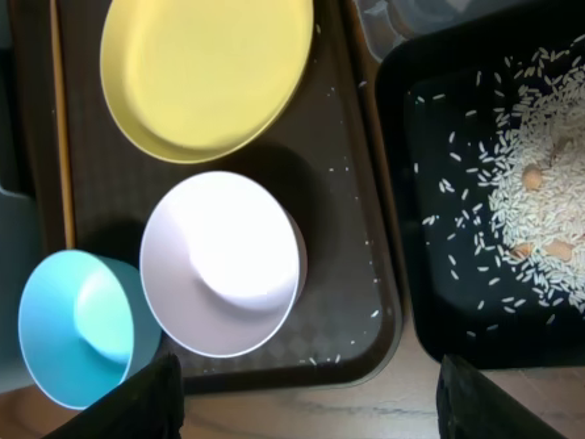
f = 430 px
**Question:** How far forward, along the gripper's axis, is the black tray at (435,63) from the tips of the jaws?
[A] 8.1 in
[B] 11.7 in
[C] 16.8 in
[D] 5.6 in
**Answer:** [A]

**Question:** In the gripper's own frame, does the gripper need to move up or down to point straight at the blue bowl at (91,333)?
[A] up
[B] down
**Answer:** [B]

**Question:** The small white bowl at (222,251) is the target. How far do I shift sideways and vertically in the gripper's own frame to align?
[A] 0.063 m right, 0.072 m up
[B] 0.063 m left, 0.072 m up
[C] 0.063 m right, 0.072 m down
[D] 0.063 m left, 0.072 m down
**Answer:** [D]

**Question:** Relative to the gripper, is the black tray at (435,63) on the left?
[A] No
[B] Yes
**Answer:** [A]

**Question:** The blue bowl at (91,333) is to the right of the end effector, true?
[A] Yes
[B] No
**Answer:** [B]

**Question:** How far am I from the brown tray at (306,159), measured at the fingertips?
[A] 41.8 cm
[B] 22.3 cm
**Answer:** [B]

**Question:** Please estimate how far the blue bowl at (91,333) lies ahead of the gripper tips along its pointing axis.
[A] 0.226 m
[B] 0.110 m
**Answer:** [A]

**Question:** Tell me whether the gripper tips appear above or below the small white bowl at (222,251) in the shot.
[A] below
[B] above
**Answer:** [A]

